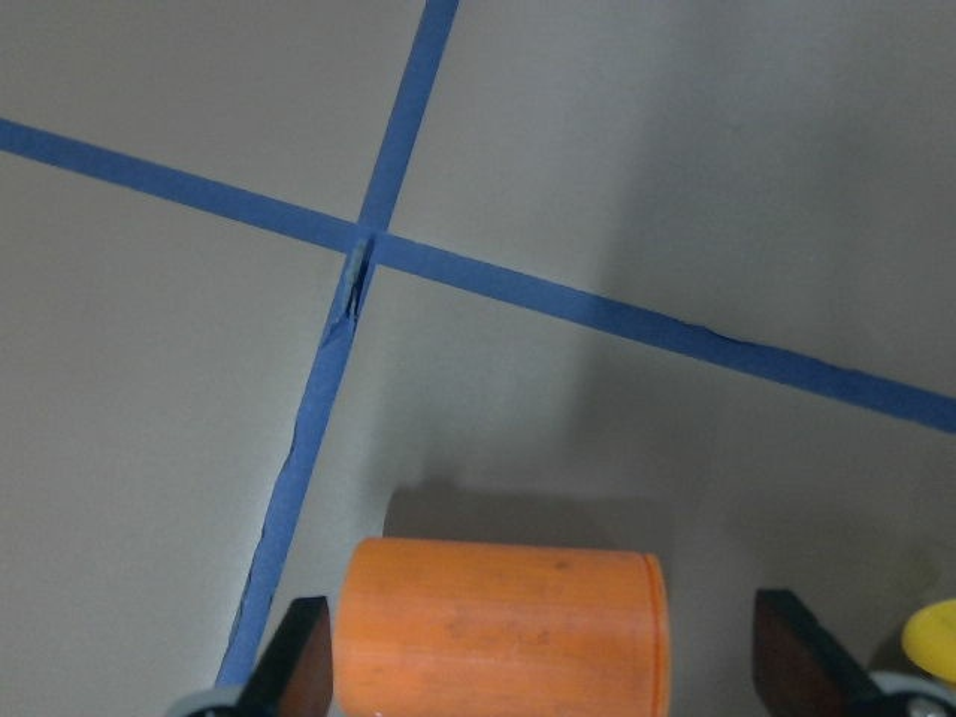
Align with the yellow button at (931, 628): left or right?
right

